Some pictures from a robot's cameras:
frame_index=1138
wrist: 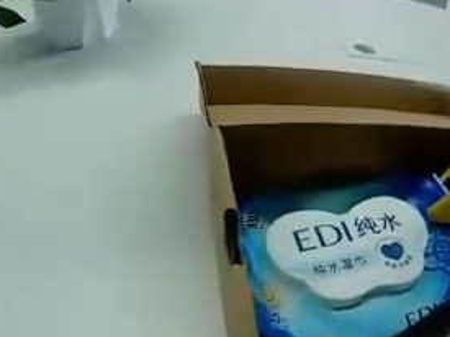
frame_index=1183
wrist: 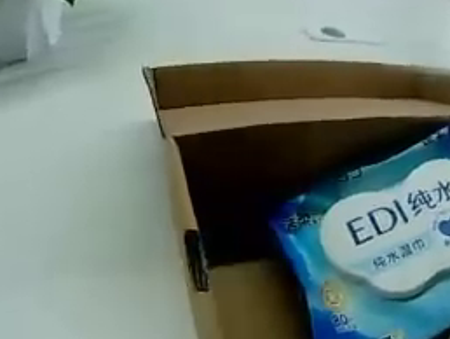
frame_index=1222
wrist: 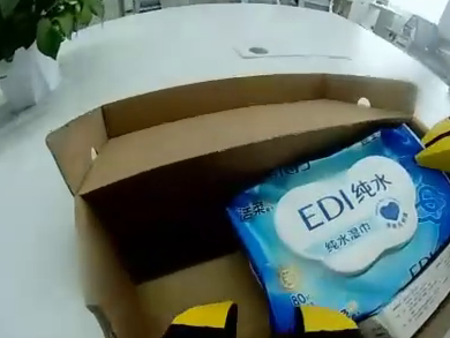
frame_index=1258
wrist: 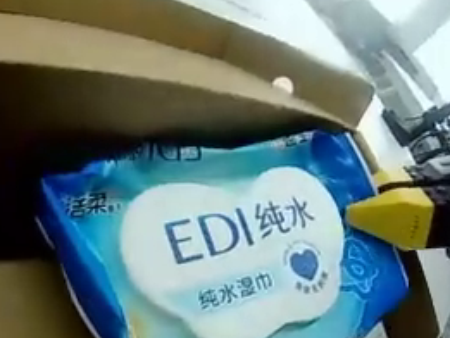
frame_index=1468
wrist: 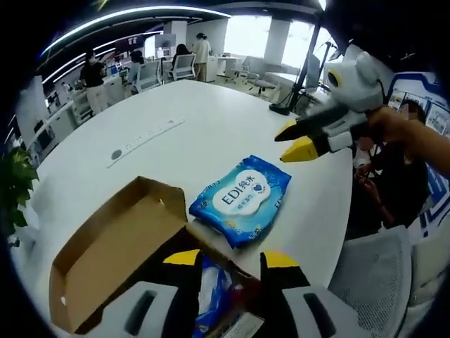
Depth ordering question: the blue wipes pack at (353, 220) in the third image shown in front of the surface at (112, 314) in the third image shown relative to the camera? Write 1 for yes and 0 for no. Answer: 0
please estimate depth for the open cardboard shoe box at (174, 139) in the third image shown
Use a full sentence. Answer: The picture puts the open cardboard shoe box at (174, 139) in the third image shown at a depth of 189 mm.
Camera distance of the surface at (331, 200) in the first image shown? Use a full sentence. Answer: The range from the camera to the surface at (331, 200) in the first image shown is 230 mm.
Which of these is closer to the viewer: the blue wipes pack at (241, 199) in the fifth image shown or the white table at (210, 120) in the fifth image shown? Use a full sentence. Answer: The nearer to the camera, of the blue wipes pack at (241, 199) in the fifth image shown and the white table at (210, 120) in the fifth image shown, is the blue wipes pack.
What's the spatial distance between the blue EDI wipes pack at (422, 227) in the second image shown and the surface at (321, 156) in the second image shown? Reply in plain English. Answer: Straight-line distance, the blue EDI wipes pack at (422, 227) in the second image shown to the surface at (321, 156) in the second image shown: 75 mm.
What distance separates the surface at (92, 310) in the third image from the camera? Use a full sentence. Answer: In camera coordinates, the surface at (92, 310) in the third image has a depth of 86 mm.
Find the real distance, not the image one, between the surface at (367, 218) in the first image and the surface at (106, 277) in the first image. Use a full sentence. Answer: In the real scene, the surface at (367, 218) in the first image and the surface at (106, 277) in the first image are separated by 181 mm, point to point.
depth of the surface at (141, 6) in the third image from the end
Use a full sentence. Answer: The surface at (141, 6) in the third image from the end appears at a camera distance of 2298 mm.
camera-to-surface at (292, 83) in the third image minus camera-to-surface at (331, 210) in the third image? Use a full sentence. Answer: Relative to the surface at (331, 210) in the third image, the surface at (292, 83) in the third image is further back by 158 mm.
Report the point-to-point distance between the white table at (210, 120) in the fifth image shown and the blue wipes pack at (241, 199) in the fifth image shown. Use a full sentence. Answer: Measured point to point, the white table at (210, 120) in the fifth image shown and the blue wipes pack at (241, 199) in the fifth image shown are 344 mm apart.
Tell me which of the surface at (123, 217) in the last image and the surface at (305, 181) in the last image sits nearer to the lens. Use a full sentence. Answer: Looking at the surface at (123, 217) in the last image and the surface at (305, 181) in the last image, the camera sits closer to the surface at (123, 217) in the last image.
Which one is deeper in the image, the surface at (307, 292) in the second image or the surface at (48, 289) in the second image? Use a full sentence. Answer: When the surface at (48, 289) in the second image and the surface at (307, 292) in the second image are compared by camera distance, the farther is the surface at (48, 289) in the second image.
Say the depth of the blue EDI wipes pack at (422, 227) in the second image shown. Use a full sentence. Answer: From where the picture was taken, the blue EDI wipes pack at (422, 227) in the second image shown is about 182 mm away.
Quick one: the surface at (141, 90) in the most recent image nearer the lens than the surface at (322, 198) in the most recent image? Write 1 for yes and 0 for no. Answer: 0
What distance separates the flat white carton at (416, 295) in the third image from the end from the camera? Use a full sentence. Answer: The z-distance from the camera to the flat white carton at (416, 295) in the third image from the end is 100 mm.
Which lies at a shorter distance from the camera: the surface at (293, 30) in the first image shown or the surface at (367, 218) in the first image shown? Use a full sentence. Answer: Of the two, the surface at (293, 30) in the first image shown and the surface at (367, 218) in the first image shown, the one nearest the camera is the surface at (367, 218) in the first image shown.
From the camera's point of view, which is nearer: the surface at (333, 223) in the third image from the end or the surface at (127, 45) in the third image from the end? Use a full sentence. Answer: Measured from the camera, the closer of the surface at (333, 223) in the third image from the end and the surface at (127, 45) in the third image from the end is the surface at (333, 223) in the third image from the end.
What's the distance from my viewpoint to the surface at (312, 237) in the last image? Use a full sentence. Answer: Measured from the camera, the surface at (312, 237) in the last image is 249 mm away.
